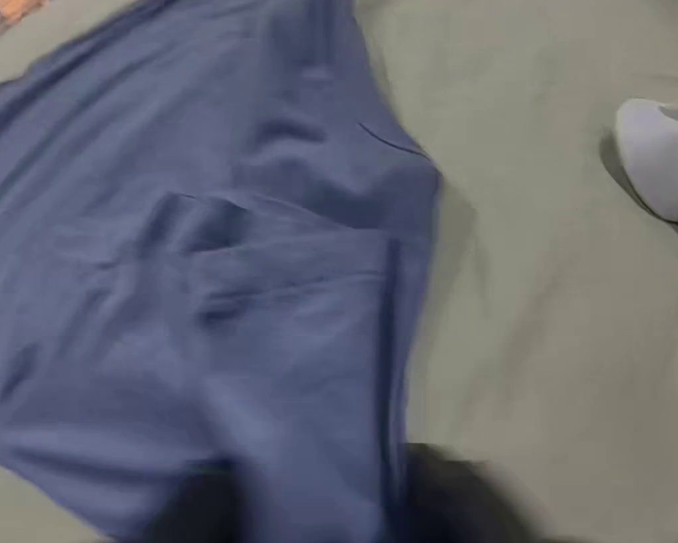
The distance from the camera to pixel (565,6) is 0.239 m.
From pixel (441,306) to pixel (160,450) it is 0.106 m.
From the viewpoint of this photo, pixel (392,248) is 0.141 m away.
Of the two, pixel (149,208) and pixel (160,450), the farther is pixel (149,208).
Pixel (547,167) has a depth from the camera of 0.154 m.
